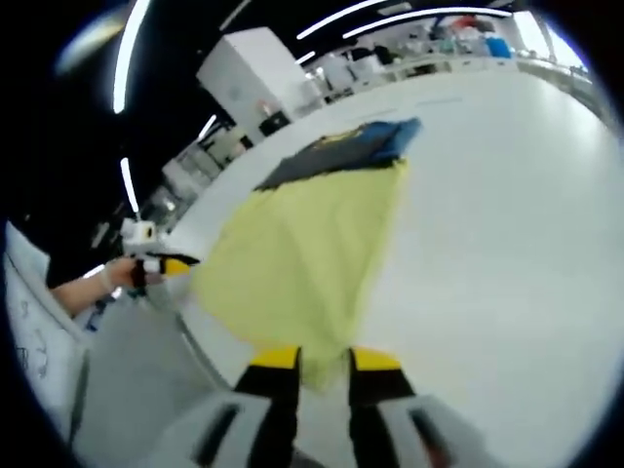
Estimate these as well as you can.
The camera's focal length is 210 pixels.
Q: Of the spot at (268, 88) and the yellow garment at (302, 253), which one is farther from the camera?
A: The spot at (268, 88).
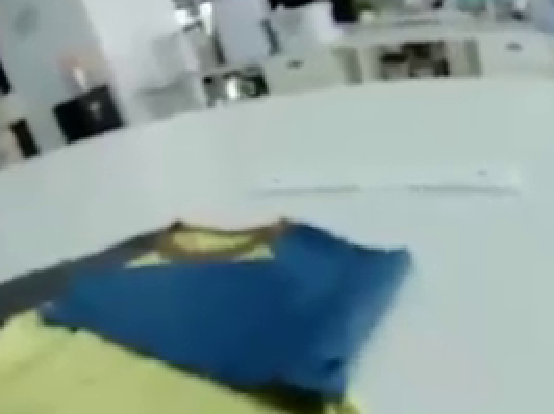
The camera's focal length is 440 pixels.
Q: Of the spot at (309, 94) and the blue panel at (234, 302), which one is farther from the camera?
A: The spot at (309, 94).
